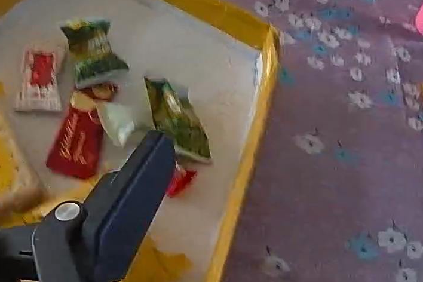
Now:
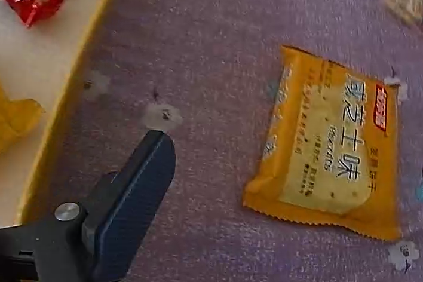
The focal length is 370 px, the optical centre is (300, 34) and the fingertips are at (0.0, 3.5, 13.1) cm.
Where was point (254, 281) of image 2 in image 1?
out of view
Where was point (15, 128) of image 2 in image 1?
[169, 274]
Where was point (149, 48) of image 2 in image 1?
[259, 212]
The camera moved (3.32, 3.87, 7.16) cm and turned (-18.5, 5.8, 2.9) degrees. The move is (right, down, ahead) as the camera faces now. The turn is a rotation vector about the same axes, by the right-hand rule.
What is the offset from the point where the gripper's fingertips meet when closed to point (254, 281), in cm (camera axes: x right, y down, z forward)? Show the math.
Same point in image 1: out of view, so can't triangulate
Depth ≈ 13.2 cm
Right of the camera ≈ -2.0 cm
Down from the camera ≈ 10.6 cm
Offset = (right, down, depth) - fingertips = (-2.0, 10.6, 13.2) - (0.0, 3.5, 13.1) = (-2.0, 7.1, 0.1) cm
Would closing now pinch that exact spot? no
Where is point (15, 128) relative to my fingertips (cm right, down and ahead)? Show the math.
Same point in image 1: (169, 274)
Lens distortion: too large to triangulate
Depth ≈ 11.1 cm
Right of the camera ≈ -11.4 cm
Down from the camera ≈ 3.7 cm
Offset = (right, down, depth) - fingertips = (-11.4, 3.7, 11.1) - (0.0, 3.5, 13.1) = (-11.4, 0.2, -2.0) cm
Would closing now pinch that exact spot? no
